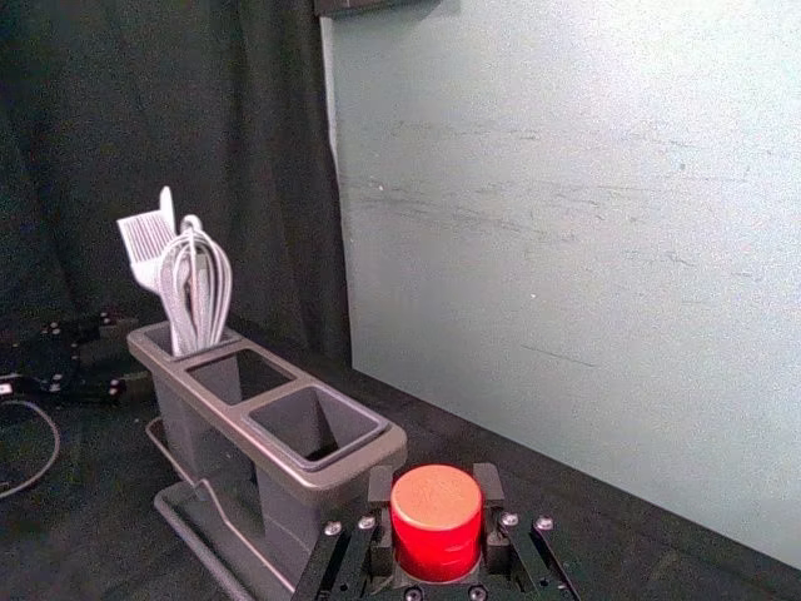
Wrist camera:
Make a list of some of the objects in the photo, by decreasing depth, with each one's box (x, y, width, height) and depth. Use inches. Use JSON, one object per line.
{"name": "white whisk", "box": [156, 215, 76, 141], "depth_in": 13.0}
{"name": "gray utensil holder", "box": [128, 323, 279, 258], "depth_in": 10.5}

